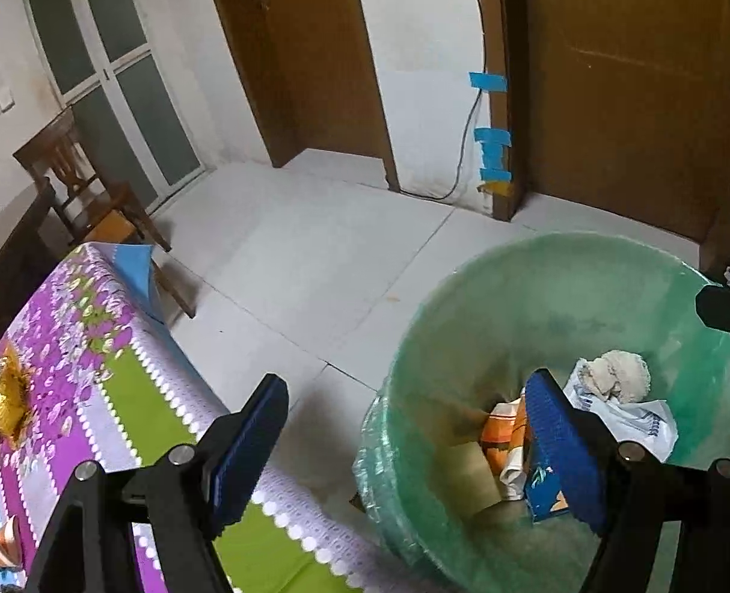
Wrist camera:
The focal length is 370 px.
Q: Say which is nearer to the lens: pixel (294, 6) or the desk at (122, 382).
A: In this photo, of pixel (294, 6) and the desk at (122, 382), the one closer to the camera is the desk at (122, 382).
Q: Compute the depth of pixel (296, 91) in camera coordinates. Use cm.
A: The distance from the camera to pixel (296, 91) is 182.4 centimeters.
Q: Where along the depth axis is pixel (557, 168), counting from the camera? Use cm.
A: Pixel (557, 168) lies at roughly 125.7 centimeters from the camera.
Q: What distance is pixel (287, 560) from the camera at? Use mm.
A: Relative to the camera, pixel (287, 560) sits at a depth of 135 millimeters.
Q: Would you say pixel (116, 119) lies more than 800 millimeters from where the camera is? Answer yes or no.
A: Yes.
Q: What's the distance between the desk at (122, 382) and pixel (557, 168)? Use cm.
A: The direct distance between the desk at (122, 382) and pixel (557, 168) works out to 150.4 centimeters.
